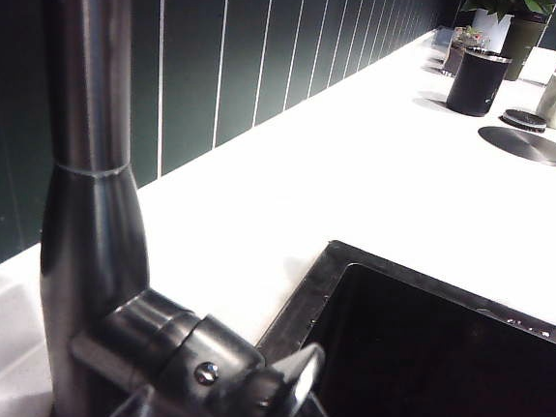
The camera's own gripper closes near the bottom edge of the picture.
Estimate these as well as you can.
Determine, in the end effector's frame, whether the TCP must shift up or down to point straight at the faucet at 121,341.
down
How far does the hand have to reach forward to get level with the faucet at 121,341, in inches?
2.2 in
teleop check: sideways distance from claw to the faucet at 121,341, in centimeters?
left 4.5 cm
